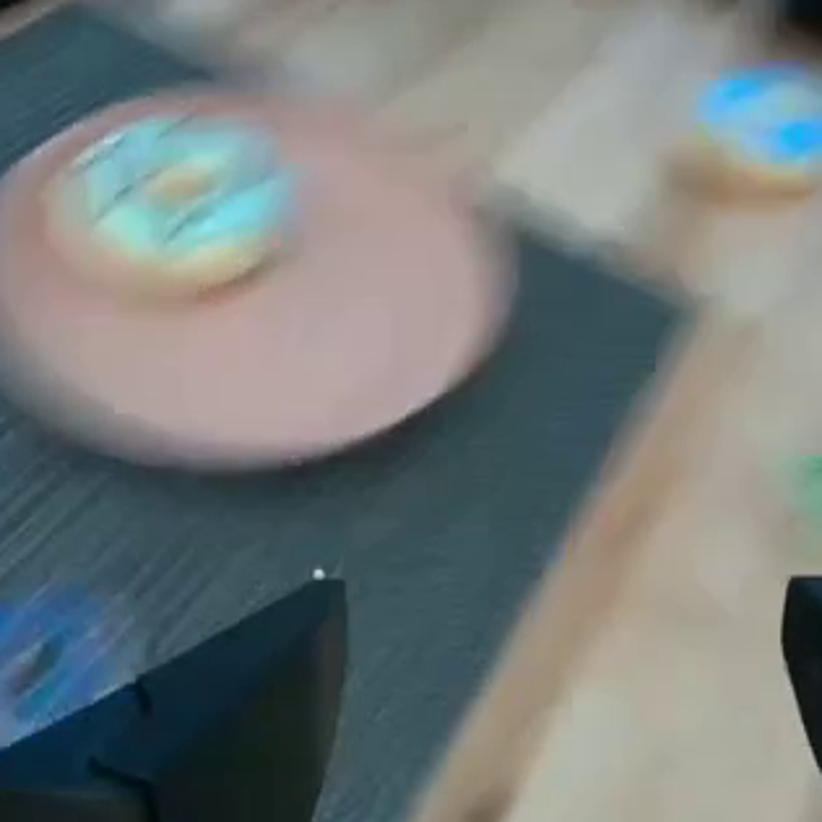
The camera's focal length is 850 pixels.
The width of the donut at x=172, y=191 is 9.4cm.
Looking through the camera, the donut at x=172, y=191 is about 32.7cm away.
